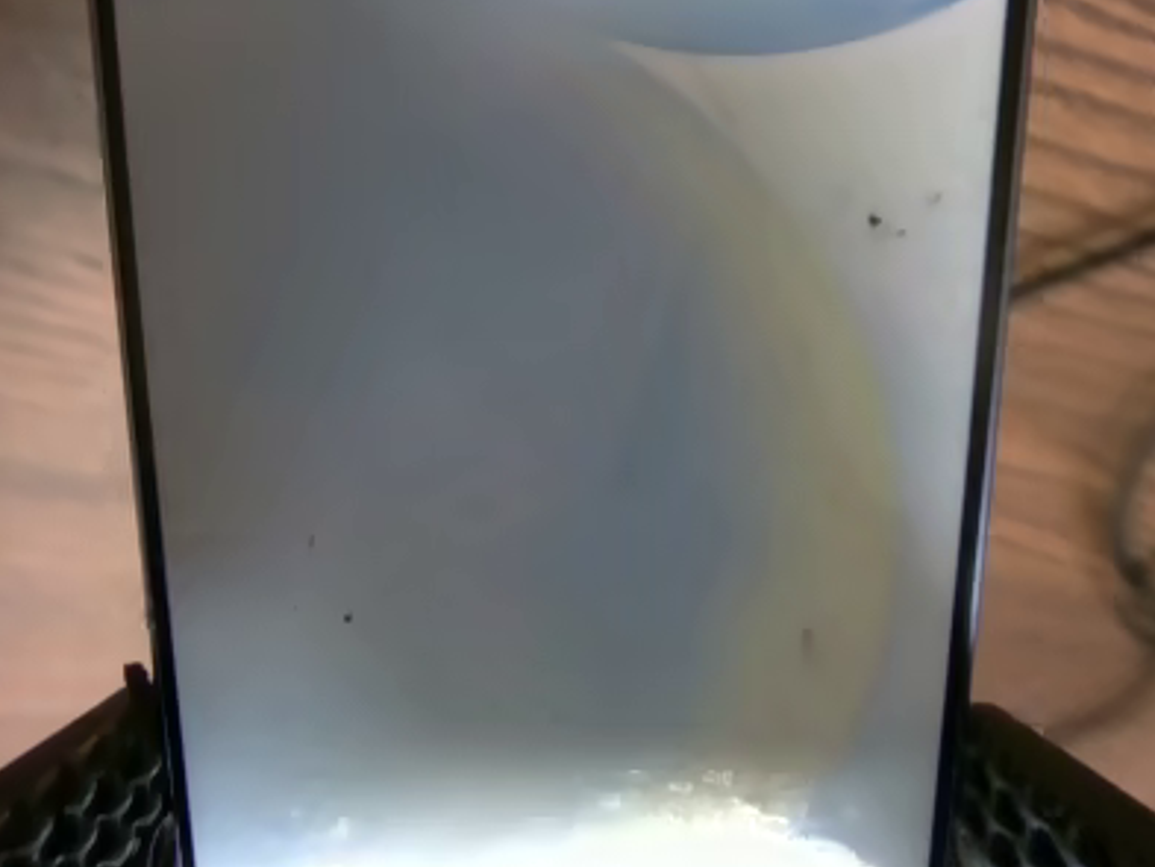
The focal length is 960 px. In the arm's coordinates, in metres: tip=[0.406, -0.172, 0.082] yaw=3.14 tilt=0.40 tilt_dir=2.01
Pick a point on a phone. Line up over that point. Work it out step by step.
Phone: pixel (562, 130)
Where the gripper would land: (565, 745)
Gap right in the picture ~ 0.005 m
Gap up in the picture ~ 0.052 m
Picture right, in the arm's axes = (cos(yaw), sin(yaw)) = (cos(3.14), sin(3.14)) = (-1.000, 0.002)
Picture up, in the arm's axes = (-sin(yaw), cos(yaw)) = (-0.002, -1.000)
Move = gap right * picture right + gap up * picture up = 0.005 * (-1.000, 0.002) + 0.052 * (-0.002, -1.000) = (-0.005, -0.052) m
Target = tip + move = (0.406, -0.172) + (-0.005, -0.052) = (0.401, -0.224) m
Distance to move = sqrt((-0.005)**2 + (-0.052)**2) = 0.052 m
Lined up before moving (within 0.02 m)? 0.052 >= 0.02, so no
